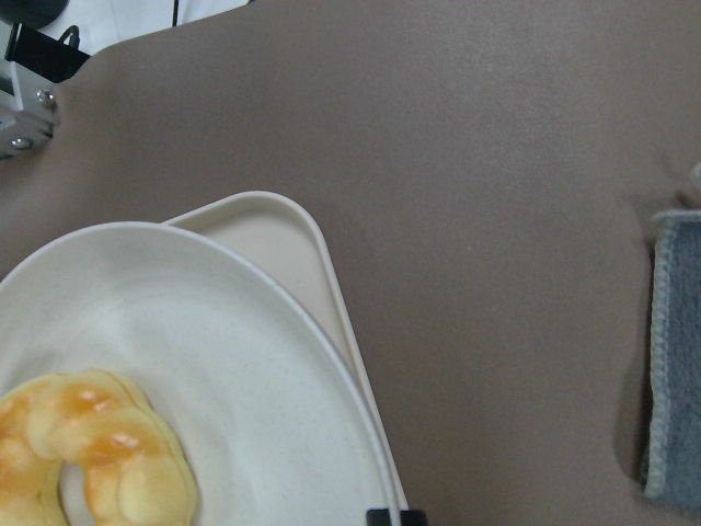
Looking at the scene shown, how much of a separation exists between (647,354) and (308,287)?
140mm

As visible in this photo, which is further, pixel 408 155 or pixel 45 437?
pixel 408 155

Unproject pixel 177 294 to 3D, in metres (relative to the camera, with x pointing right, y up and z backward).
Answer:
(-0.066, -0.013, -0.193)

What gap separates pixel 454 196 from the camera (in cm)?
22.0

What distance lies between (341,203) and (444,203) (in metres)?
0.046

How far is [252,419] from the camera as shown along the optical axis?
186 mm

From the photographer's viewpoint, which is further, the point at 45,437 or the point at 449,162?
the point at 449,162

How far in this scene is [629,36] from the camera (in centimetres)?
21.2

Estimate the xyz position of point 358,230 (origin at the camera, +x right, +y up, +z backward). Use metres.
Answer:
(0.003, 0.014, -0.227)

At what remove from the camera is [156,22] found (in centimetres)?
36.9

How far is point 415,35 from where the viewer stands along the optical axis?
0.761ft

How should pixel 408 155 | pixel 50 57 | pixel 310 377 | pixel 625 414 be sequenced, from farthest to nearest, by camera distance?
pixel 50 57
pixel 408 155
pixel 625 414
pixel 310 377

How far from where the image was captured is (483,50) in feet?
0.736

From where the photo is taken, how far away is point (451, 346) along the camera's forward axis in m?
0.213

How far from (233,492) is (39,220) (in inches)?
6.91

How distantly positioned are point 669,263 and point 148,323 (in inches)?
8.04

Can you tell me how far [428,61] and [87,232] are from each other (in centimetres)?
16.0

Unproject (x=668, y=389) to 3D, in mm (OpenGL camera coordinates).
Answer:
(118, -48, -188)

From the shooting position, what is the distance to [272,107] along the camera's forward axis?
24.3cm

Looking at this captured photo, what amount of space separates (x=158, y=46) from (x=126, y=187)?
0.246 ft

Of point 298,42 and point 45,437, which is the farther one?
point 298,42

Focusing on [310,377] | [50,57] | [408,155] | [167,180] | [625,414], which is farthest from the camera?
[50,57]

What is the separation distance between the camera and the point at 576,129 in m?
0.212
